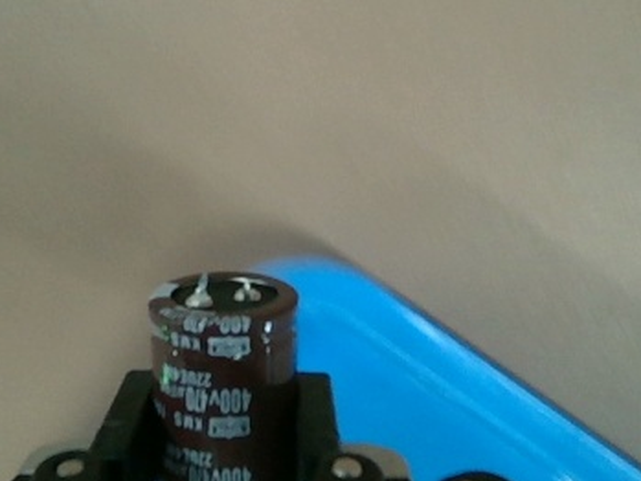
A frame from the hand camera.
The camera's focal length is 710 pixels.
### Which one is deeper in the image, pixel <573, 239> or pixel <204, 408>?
pixel <573, 239>

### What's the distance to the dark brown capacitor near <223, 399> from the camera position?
13.6 cm

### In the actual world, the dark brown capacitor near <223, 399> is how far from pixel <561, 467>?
13.6 cm

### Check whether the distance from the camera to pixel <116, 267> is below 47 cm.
yes

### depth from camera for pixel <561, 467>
23.0 cm

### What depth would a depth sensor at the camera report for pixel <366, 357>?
24.7 cm

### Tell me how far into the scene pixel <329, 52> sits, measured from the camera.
23.1 cm

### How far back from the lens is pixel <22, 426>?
26.1 cm

